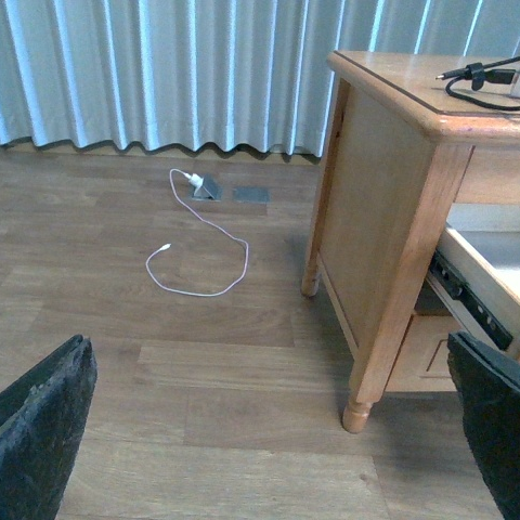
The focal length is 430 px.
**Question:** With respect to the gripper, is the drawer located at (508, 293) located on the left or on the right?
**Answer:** Going by the photo, right.

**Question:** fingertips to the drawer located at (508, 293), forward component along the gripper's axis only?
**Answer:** 0.240 m more.

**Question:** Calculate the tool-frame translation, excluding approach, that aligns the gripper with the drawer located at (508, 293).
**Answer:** You'd move 0.245 m to the right and 0.144 m down.

